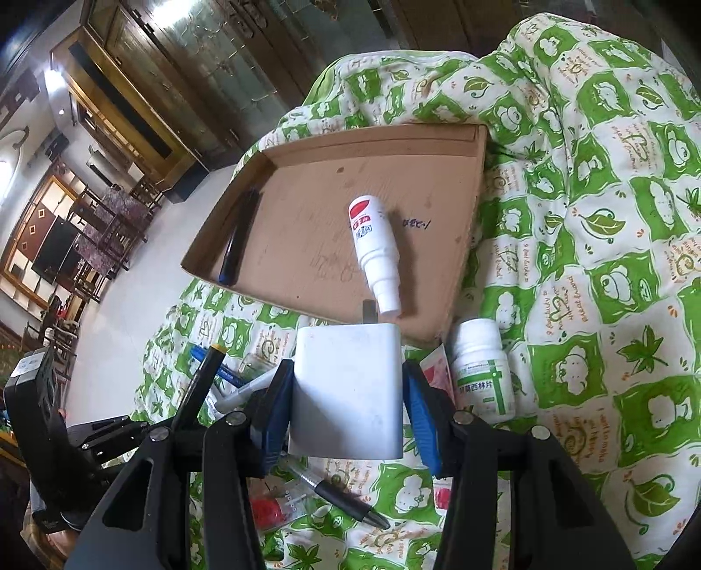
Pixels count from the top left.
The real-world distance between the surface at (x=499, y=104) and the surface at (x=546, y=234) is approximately 11.4 cm.
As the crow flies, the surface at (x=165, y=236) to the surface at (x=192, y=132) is 97.2 cm.
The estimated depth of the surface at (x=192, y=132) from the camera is 176.5 cm.
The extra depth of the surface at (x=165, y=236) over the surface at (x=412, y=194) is 174.7 cm.
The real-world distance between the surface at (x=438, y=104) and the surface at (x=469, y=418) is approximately 23.3 cm.
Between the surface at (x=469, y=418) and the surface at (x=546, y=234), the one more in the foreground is the surface at (x=469, y=418).
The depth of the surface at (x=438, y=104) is 18.0 cm.
